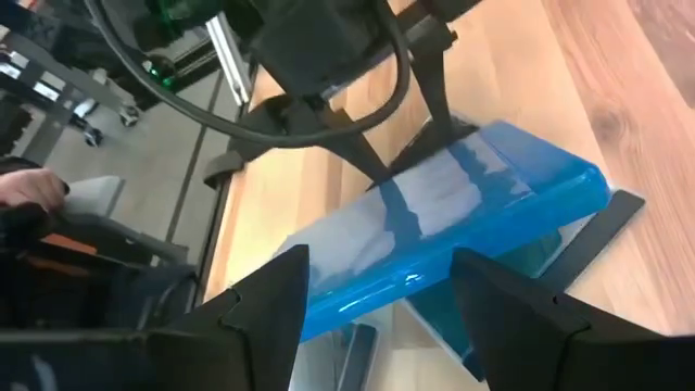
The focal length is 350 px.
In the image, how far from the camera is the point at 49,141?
254.2 cm

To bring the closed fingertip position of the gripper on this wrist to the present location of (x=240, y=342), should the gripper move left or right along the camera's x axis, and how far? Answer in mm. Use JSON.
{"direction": "left", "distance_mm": 28}

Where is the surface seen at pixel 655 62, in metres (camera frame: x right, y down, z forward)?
(0.178, -0.079, 0.205)

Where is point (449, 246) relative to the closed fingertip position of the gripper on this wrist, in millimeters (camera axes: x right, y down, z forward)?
(24, -2, 16)

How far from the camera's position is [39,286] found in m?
0.636

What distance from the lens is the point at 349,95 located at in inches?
13.15

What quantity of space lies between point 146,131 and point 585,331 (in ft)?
9.039

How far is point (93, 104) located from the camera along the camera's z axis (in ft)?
9.269

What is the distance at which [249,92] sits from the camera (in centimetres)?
43.0

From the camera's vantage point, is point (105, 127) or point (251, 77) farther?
point (105, 127)

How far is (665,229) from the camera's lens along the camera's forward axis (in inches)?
6.57

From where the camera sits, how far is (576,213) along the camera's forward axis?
0.120m

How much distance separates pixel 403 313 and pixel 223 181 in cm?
24.9

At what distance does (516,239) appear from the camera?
4.88 inches

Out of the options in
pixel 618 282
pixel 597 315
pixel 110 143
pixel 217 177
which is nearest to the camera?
pixel 597 315

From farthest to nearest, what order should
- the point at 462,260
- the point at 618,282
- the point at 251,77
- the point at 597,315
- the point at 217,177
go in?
the point at 251,77, the point at 217,177, the point at 618,282, the point at 462,260, the point at 597,315

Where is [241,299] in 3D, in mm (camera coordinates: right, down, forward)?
(-22, 20, 71)

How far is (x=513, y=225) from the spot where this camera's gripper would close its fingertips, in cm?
4.8

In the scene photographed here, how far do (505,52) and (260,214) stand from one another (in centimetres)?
24.0

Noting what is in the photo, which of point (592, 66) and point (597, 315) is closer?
point (597, 315)

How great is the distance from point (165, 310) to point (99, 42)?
0.387m

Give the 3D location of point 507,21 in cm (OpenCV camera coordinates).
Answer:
(12.4, -13.9, 27.7)

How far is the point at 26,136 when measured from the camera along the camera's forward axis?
2460mm

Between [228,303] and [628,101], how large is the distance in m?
0.239

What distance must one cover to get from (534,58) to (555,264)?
0.153 m

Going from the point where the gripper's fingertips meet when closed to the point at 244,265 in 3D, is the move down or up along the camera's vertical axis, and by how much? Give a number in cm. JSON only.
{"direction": "down", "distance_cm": 3.9}

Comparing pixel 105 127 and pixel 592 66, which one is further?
pixel 105 127
